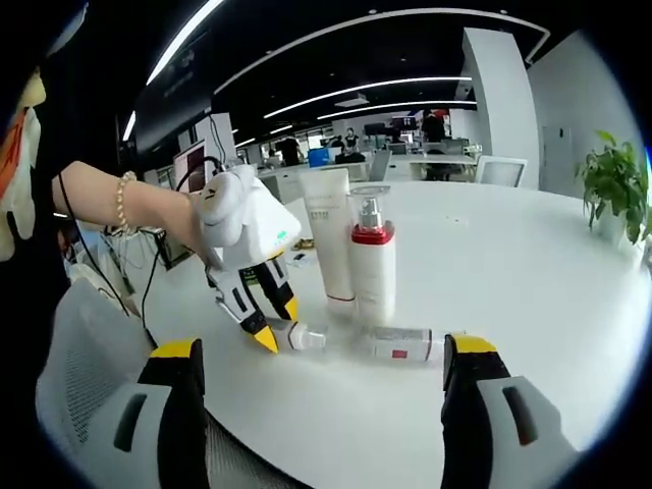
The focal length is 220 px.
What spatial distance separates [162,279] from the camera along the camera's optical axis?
488mm

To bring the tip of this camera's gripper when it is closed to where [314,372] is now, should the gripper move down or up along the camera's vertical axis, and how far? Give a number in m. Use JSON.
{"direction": "down", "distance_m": 0.084}

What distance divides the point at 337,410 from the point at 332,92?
18.263ft

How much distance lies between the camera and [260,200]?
146 millimetres

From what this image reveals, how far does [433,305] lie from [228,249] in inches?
10.23

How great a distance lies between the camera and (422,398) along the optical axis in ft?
0.49

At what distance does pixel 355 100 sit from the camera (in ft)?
16.43

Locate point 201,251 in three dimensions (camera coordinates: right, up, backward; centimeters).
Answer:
(-11.1, -0.5, -17.4)

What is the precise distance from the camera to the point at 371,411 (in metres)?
0.15

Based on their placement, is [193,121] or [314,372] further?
[193,121]

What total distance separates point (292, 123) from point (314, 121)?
603 millimetres

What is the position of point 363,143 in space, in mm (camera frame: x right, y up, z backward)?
(1129, 2884, -5531)

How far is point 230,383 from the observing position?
0.647 feet

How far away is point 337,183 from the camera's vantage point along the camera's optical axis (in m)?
0.21

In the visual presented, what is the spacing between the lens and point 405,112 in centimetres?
492.6

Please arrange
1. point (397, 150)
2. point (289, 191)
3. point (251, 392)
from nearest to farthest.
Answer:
point (251, 392), point (289, 191), point (397, 150)

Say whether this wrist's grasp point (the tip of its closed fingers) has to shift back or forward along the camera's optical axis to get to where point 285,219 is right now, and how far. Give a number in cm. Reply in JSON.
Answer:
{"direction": "forward", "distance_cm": 3.5}

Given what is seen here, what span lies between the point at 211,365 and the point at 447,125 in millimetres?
6931

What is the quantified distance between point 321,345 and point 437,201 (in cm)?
65.4

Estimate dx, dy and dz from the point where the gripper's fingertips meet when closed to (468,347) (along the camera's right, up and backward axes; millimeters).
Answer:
(56, 8, 53)

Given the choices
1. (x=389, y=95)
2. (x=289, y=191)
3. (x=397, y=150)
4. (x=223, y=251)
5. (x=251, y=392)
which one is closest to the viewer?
(x=223, y=251)

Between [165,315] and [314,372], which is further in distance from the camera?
[165,315]

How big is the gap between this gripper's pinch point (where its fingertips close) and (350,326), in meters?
0.14

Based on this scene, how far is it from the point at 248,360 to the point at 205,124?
16.417ft

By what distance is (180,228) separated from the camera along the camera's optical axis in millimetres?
168

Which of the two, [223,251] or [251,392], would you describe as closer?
[223,251]

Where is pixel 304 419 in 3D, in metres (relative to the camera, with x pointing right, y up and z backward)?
(-0.018, -0.164, -0.154)
